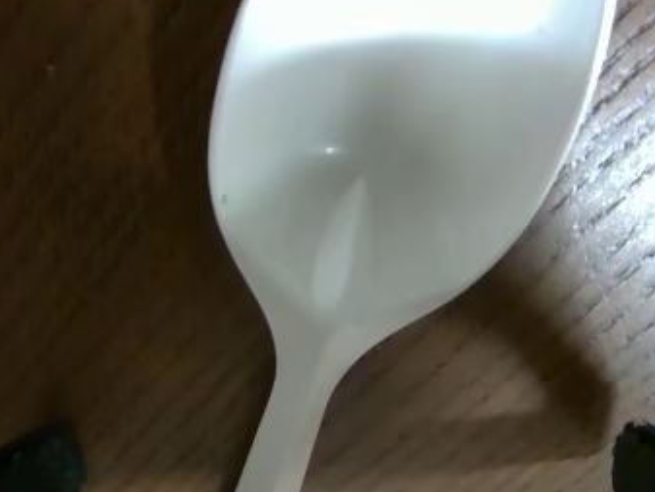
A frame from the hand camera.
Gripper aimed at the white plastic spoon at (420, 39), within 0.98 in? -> Nope.
